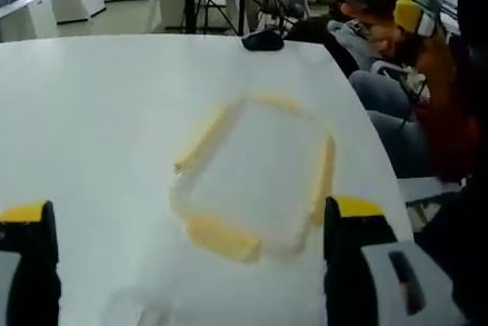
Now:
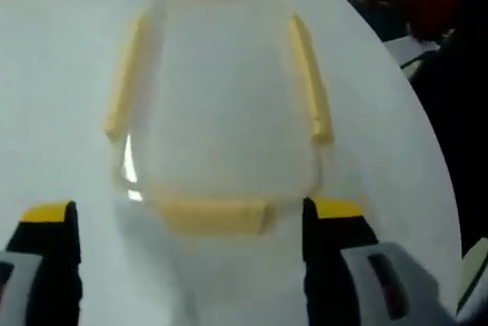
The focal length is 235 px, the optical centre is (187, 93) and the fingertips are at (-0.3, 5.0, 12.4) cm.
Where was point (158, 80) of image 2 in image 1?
[222, 149]
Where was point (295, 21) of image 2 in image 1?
[327, 141]
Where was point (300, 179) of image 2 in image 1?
[288, 236]
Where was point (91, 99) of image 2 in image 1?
[173, 142]
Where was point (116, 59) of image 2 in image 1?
[199, 126]
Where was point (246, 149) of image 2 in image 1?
[261, 205]
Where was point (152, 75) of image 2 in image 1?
[220, 145]
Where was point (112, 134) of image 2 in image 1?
[180, 167]
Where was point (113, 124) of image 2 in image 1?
[183, 161]
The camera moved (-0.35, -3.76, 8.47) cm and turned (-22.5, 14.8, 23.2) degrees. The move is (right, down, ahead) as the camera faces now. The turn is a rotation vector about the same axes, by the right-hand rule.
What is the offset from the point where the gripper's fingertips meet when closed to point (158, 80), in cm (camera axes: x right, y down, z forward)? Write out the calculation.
Match in image 1: (222, 149)
Lens distortion: small
Without the rotation = (222, 149) rotated by (22.5, -14.8, -23.2) degrees = (162, 52)
Parallax in y = 52 − 80 = -28 px
Pixels from centre = 52 − 93 = -41 px
Depth = (focal length × move down − pixels from centre × move ahead) / parallax = (235 × (-3.76) − (-41) × 8.47) / (-28) = (-883.6 − (-347.27)) / (-28) = -536.33 / (-28) = 19.2 cm
Right of the camera = (x − centre x) × depth / focal length = (158 − 187) × 19.2 / 235 = -2.4 cm
Down from the camera = (y − centre y) × depth / focal length = (80 − 93) × 19.2 / 235 = -1.1 cm
From the fingertips = (right, down, depth) − fingertips = (-2.4, -1.1, 19.2) − (-0.3, 5.0, 12.4) = (-2.1, -6.1, 6.8) cm
Between the fingers? no
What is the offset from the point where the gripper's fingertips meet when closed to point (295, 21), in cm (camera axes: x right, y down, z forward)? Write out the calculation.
Match in image 1: (327, 141)
Lens distortion: too large to triangulate
Depth ≈ 19.0 cm
Right of the camera ≈ 9.8 cm
Down from the camera ≈ -6.5 cm
From the fingertips = (right, down, depth) − fingertips = (9.8, -6.5, 19.0) − (-0.3, 5.0, 12.4) = (10.1, -11.5, 6.6) cm
Between the fingers? no
